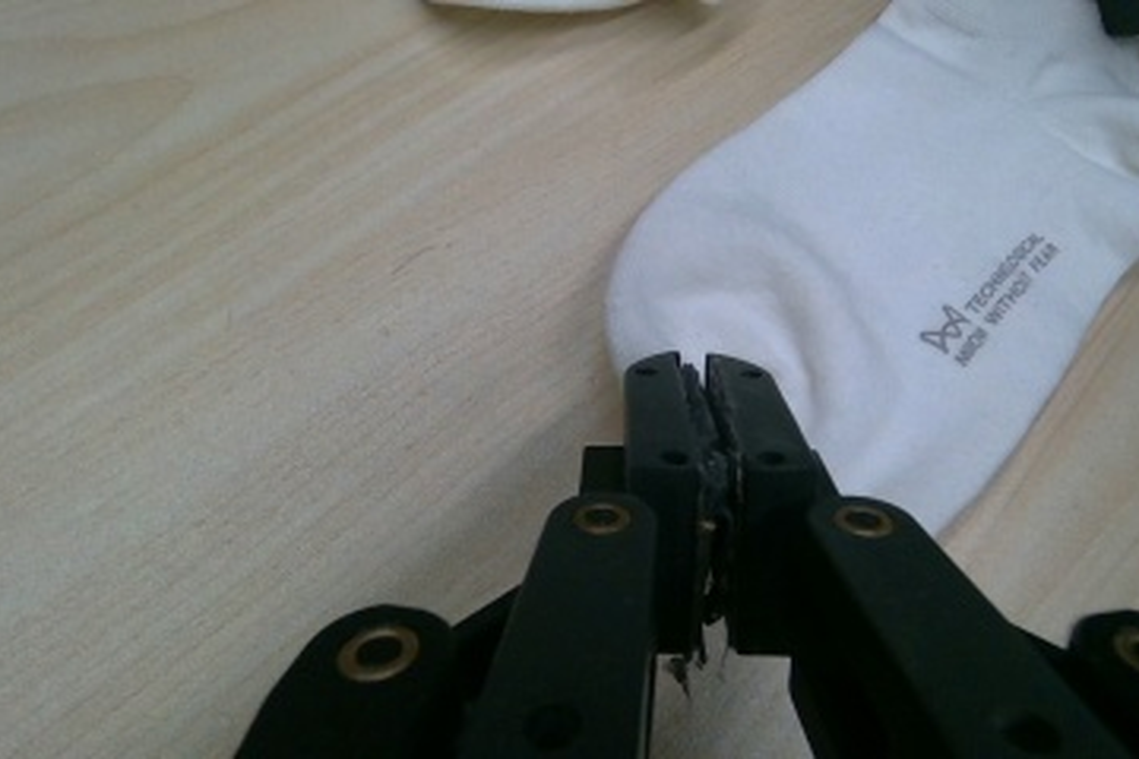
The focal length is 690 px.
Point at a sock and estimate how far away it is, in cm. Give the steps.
Location: (890, 248)
Edges: (781, 104), (1071, 359)
Apparent span = √((1071 − 781)² + (359 − 104)²) = 386 px
Real span ≈ 8.2 cm
Distance = focal length × real span ÷ apparent span = 690 × 8.2 ÷ 386 = 14.7 cm
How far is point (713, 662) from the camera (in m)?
0.099
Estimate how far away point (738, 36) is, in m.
0.166
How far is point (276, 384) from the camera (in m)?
0.111
